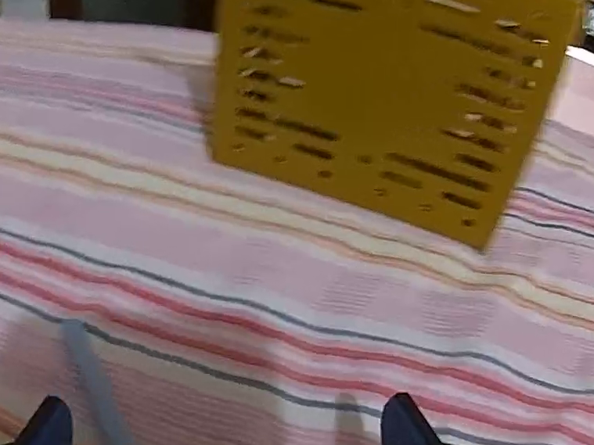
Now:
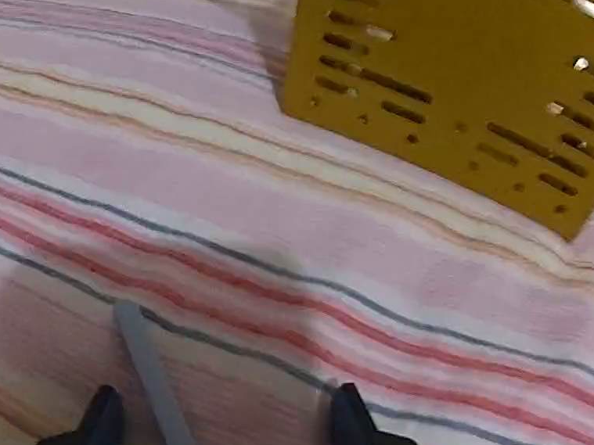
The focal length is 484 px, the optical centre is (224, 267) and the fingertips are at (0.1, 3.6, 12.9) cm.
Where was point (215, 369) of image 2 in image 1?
[148, 372]
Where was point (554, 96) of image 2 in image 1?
[446, 122]
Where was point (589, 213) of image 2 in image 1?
[496, 223]
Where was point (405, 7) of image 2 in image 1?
[307, 59]
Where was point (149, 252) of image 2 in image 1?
[92, 281]
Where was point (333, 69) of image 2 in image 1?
[251, 119]
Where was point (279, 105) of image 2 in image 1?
[208, 153]
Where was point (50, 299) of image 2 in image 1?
[10, 322]
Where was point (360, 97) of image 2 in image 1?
[276, 141]
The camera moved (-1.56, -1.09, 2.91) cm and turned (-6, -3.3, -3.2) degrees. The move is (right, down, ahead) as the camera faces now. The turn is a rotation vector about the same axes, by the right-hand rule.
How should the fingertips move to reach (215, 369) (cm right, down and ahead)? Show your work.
Match in image 1: (148, 372)
Lens distortion: small
With the camera's turn undone = (148, 372) rotated by (6, 3.3, 3.2) degrees = (173, 316)
Shift in y = 316 - 369 = -53 px
Pixels from centre = 316 - 267 = 49 px
Depth = (focal length * move down - pixels from centre * move ahead) / shift = (484 * (-1.09) - 49 * 2.91) / (-53) = (-527.56 - 142.59) / (-53) = -670.15 / (-53) = 12.6 cm
Right of the camera = (x - centre x) * depth / focal length = (215 - 224) * 12.6 / 484 = -0.2 cm
Down from the camera = (y - centre y) * depth / focal length = (369 - 267) * 12.6 / 484 = 2.7 cm
From the fingertips = (right, down, depth) - fingertips = (-0.2, 2.7, 12.6) - (0.1, 3.6, 12.9) = (-0.3, -0.9, -0.3) cm
Would the fingertips close on that exact spot? yes
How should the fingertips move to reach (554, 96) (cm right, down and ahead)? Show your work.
Match in image 1: (446, 122)
Lens distortion: too large to triangulate
Depth ≈ 14.3 cm
Right of the camera ≈ 12.5 cm
Down from the camera ≈ -6.5 cm
From the fingertips = (right, down, depth) - fingertips = (12.5, -6.5, 14.3) - (0.1, 3.6, 12.9) = (12.4, -10.1, 1.4) cm
Would the fingertips close on that exact spot? no
